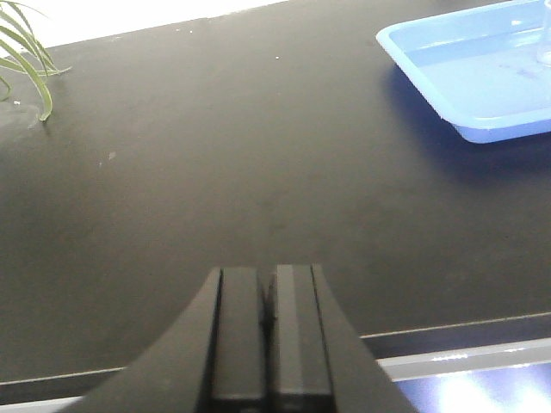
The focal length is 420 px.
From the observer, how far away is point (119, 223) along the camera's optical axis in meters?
0.356

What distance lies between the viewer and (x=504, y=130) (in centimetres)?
32.4

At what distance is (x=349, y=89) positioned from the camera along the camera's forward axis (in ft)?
1.529

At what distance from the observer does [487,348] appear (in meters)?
0.240

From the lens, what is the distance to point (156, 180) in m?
0.397

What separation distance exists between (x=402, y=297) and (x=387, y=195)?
93mm

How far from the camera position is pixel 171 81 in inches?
22.76

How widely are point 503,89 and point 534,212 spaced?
0.176 meters

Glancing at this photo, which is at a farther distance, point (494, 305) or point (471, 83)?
point (471, 83)

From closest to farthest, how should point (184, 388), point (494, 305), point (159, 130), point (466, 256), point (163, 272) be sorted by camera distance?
point (184, 388)
point (494, 305)
point (466, 256)
point (163, 272)
point (159, 130)

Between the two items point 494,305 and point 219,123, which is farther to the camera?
point 219,123

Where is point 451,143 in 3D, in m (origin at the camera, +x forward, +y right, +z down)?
(0.359, 0.155, -0.038)

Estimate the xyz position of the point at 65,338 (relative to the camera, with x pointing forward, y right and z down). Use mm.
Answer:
(273, -130, 97)

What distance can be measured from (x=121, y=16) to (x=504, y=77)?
693 millimetres

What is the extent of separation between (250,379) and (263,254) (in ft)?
0.728

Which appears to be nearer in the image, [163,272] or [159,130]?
[163,272]

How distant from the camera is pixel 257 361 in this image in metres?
0.081

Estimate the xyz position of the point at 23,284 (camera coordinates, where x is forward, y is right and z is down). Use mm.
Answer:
(319, -183, 72)

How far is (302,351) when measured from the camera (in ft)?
0.262

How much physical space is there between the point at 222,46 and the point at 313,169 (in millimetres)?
365

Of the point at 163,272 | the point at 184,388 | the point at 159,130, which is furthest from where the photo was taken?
the point at 159,130

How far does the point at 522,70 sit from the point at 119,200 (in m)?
0.417

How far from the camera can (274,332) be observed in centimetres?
8.8
